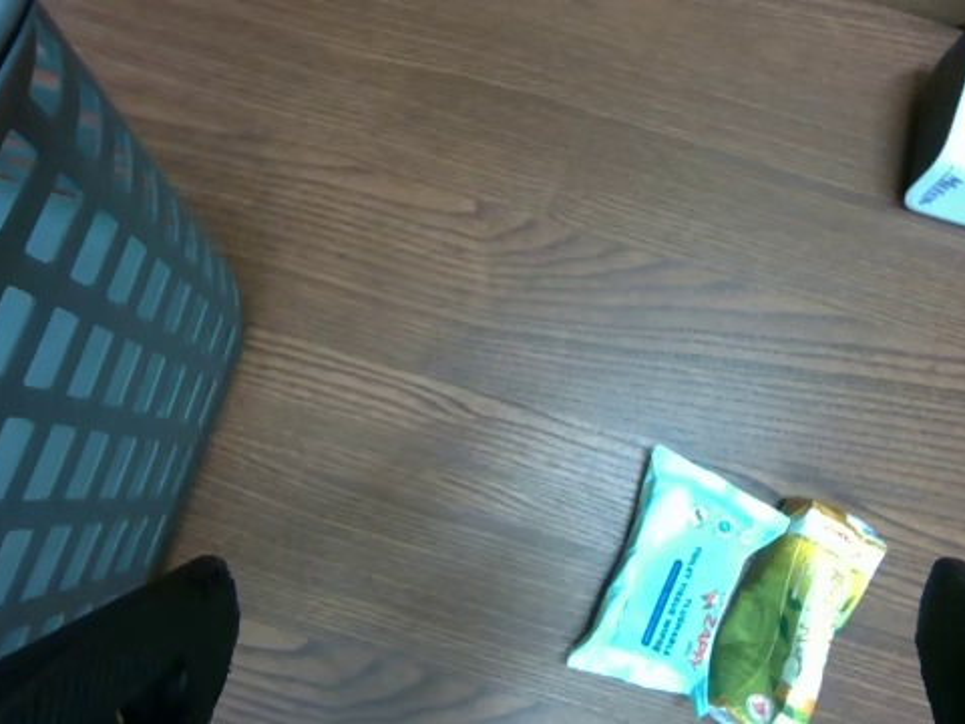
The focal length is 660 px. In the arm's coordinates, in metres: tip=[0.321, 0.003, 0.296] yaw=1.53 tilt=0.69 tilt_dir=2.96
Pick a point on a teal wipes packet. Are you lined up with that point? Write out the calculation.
Teal wipes packet: pixel (700, 525)
Spot straight below the gripper: (507, 536)
Error right in the picture ≈ 0.109 m
Error up in the picture ≈ 0.006 m
Picture right, in the arm's axes = (cos(yaw), sin(yaw)) = (cos(1.53), sin(1.53)) = (0.041, 0.999)
Picture up, in the arm's axes = (-sin(yaw), cos(yaw)) = (-0.999, 0.041)
Move = error right · picture right + error up · picture up = 0.109 · (0.041, 0.999) + 0.006 · (-0.999, 0.041) = (-0.002, 0.109) m
Goal = tip + move = (0.321, 0.003) + (-0.002, 0.109) = (0.319, 0.112) m
Distance to move = √((-0.002)² + 0.109²) = 0.109 m
Lined up (within 0.02 m)? 0.109 ≥ 0.02, so no
